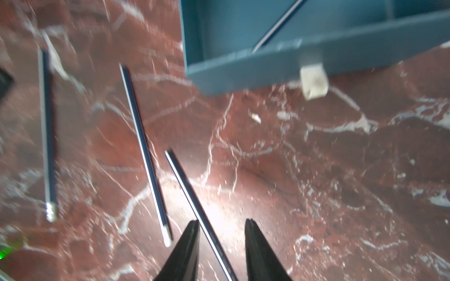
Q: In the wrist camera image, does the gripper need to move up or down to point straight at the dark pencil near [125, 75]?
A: Up
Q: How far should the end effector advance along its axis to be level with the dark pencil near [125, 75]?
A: 4.8 inches
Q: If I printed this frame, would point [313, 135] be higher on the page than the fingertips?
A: Yes
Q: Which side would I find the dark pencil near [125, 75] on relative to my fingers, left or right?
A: Left
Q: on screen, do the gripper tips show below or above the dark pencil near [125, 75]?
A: Below
